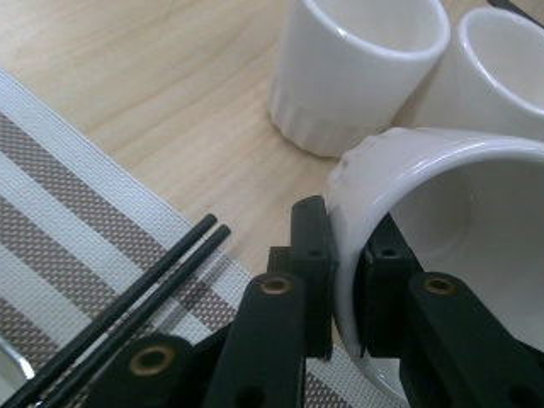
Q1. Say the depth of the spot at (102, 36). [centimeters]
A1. approx. 18.8 cm

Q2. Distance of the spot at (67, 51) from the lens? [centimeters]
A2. approx. 17.9 cm

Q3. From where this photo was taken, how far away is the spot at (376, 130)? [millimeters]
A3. approx. 164 mm

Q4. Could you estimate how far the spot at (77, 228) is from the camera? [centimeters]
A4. approx. 14.3 cm

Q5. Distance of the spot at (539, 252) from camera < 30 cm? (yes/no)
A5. yes

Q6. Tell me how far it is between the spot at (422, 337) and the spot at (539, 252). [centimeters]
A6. approx. 6.8 cm

